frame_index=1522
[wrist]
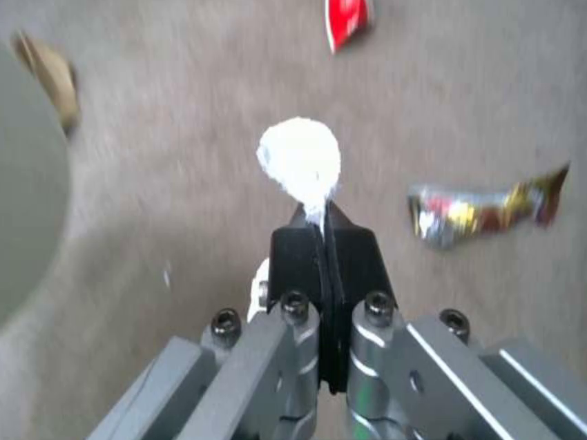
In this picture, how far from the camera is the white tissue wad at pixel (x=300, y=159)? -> 141 mm
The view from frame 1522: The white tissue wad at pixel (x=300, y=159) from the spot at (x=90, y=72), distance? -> 600 mm
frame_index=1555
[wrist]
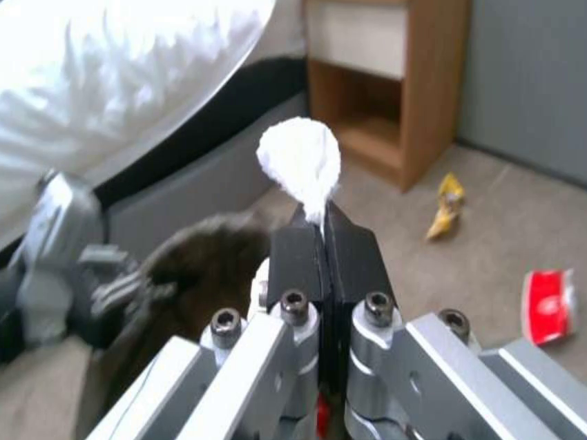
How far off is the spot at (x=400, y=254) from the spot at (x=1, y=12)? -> 998 mm
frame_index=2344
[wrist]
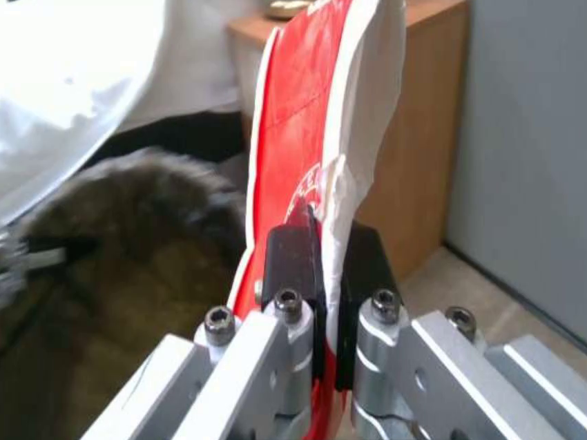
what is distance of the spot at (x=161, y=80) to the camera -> 729 mm
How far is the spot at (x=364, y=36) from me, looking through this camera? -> 113 mm
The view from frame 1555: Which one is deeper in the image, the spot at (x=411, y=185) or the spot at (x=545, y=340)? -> the spot at (x=411, y=185)
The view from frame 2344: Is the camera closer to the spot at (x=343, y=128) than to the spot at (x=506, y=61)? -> yes
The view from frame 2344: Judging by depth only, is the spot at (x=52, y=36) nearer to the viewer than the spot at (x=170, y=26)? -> yes
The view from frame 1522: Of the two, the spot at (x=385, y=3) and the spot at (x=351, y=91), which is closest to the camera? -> the spot at (x=351, y=91)
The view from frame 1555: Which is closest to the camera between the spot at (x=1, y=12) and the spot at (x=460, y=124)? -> the spot at (x=1, y=12)
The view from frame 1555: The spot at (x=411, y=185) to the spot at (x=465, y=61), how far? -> 342 mm
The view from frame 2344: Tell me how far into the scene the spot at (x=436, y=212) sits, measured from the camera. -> 785 mm
